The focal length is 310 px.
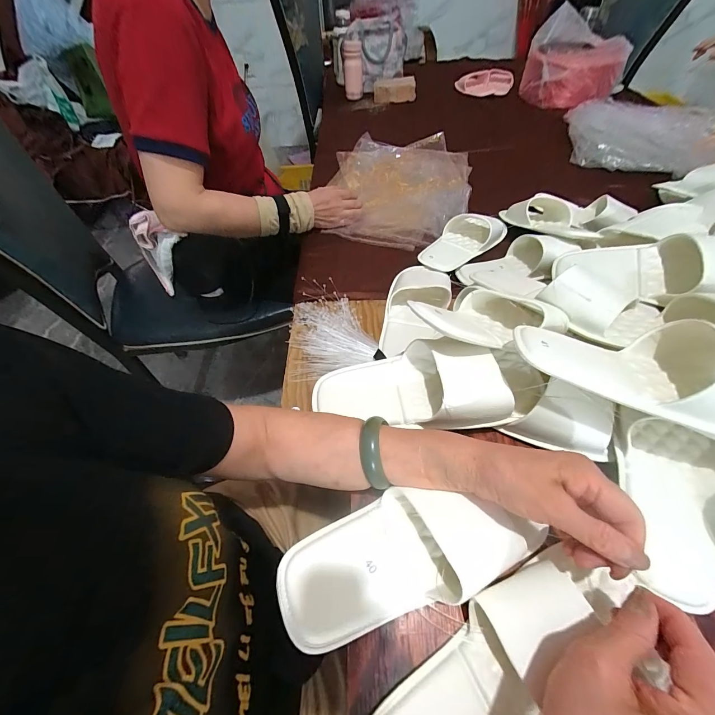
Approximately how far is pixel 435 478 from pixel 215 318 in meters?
0.695

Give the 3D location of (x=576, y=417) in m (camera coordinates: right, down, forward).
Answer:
(0.215, 0.059, 0.308)

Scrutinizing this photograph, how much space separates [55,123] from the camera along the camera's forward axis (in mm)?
1611

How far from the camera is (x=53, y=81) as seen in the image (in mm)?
1548

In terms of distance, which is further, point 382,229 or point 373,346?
point 382,229

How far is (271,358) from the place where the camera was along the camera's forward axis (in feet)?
4.384

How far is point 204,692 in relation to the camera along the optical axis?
0.196 m

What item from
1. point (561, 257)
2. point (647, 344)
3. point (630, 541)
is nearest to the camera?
point (630, 541)

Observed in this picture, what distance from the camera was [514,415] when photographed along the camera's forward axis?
0.330m

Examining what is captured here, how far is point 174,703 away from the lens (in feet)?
0.580

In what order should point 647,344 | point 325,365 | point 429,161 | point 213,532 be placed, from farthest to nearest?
point 429,161 > point 325,365 > point 647,344 > point 213,532

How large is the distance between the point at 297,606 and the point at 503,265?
588 mm

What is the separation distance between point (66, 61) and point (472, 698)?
101.99 inches

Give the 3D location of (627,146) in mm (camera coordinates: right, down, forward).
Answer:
(681, -531, 792)

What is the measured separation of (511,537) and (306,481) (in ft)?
0.607

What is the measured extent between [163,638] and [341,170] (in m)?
0.924

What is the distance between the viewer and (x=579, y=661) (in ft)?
0.566

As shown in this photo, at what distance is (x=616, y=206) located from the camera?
2.028ft

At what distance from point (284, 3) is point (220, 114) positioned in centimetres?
107.1

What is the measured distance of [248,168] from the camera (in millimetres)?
672

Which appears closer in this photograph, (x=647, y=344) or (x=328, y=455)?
(x=328, y=455)

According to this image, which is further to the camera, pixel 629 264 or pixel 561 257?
pixel 561 257

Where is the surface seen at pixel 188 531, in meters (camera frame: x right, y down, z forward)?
(-0.120, 0.123, 0.223)
